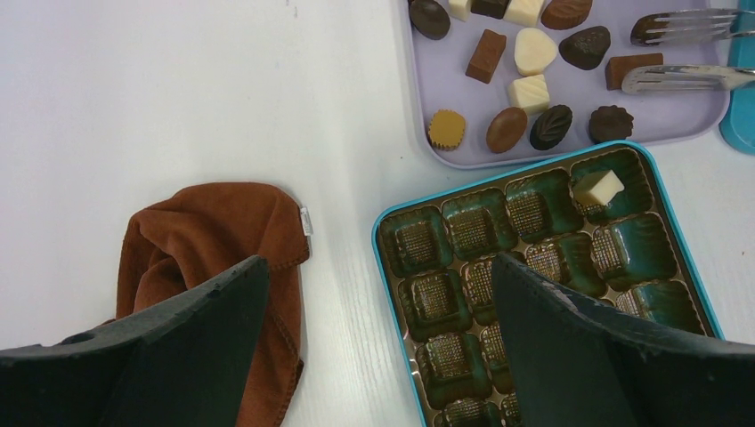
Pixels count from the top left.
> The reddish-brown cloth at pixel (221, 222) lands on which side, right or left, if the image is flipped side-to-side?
right
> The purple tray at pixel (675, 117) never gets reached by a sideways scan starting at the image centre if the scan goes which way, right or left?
left
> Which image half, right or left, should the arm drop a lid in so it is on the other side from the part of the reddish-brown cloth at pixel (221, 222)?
right
